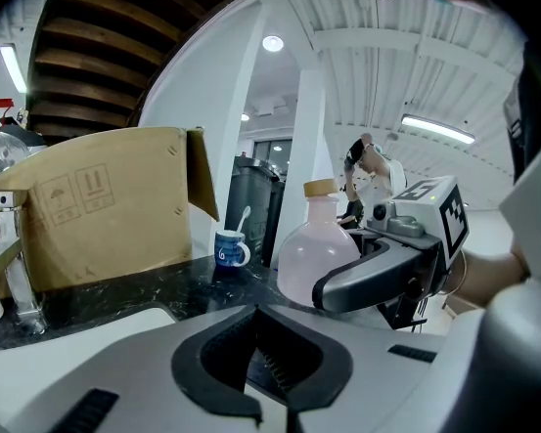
Operator: Compute the depth of the blue-and-white cup at <228, 250> in camera coordinates. Measure in mm. Answer in JSON.
Robot: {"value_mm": 333}
Operator: How big is the depth gap between the spot at <336, 199> and the bottle at <318, 258>? Measure in mm. Answer in JSON.
Robot: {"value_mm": 21}
Operator: camera to the spot at <251, 285> distance pls
Measure in mm. Answer in JSON.
Robot: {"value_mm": 300}
Operator: How much distance separates the camera from the spot at <173, 306>? Measure in mm. Answer in JSON.
Robot: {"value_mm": 179}
Operator: Distance of the spot at <214, 266> from the lens? Measure in mm. Answer in JSON.
Robot: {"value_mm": 352}
Operator: whether the spot at <143, 145> is farther from the viewer than the spot at <268, 281>
Answer in JSON.
Robot: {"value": false}
Operator: I'd like the distance from the camera to the spot at <274, 207>. Measure in mm. Answer in JSON.
Robot: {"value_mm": 1564}
